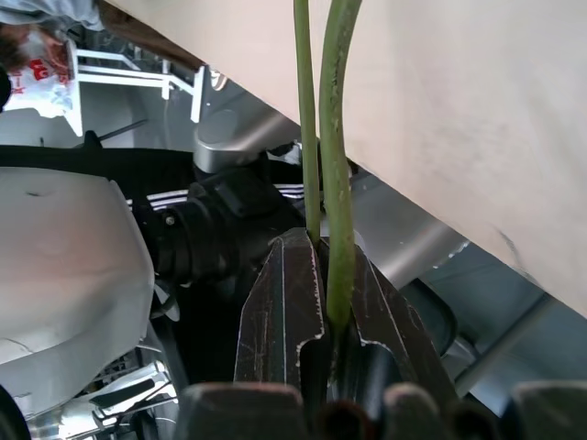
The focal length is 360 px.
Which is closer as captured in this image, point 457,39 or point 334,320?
point 334,320

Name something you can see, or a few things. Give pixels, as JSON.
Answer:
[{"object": "hanger wire", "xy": [336, 175]}]

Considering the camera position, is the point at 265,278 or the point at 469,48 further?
the point at 469,48

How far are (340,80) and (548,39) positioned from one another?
5.9 centimetres

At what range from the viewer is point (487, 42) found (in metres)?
0.099

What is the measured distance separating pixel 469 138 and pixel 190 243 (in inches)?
10.14

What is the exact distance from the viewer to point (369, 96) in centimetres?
13.1

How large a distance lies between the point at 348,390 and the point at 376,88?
0.334 feet

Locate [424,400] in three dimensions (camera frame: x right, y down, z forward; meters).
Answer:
(0.019, 0.026, 0.050)

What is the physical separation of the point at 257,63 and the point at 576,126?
132 mm

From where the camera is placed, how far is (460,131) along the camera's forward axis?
0.109m

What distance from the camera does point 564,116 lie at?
0.291ft

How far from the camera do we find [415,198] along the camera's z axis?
0.408ft

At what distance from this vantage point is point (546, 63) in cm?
9.0

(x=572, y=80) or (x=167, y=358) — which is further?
(x=167, y=358)

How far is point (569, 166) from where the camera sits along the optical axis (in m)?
0.090

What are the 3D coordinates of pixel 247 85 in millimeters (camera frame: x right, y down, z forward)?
(-20, -66, 183)

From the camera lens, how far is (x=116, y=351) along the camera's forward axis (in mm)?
272
